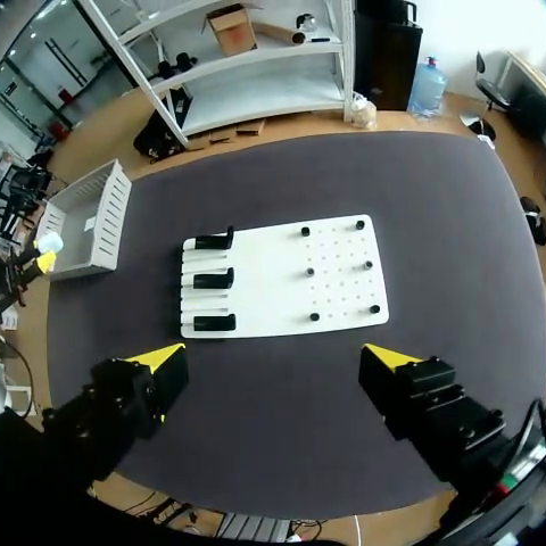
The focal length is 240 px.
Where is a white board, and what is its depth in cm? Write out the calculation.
Location: (273, 296)
Opposite edges: (273, 226), (286, 334)
Apparent size = sqrt((286 - 273)**2 + (334 - 226)**2) = 109 px
True size ~ 15.7 cm
Distance from the camera = focal length * true size / apparent size = 240 * 15.7 / 109 = 34.6 cm
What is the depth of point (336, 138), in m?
0.40
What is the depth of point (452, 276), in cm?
29.5
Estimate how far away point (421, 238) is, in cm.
32.0
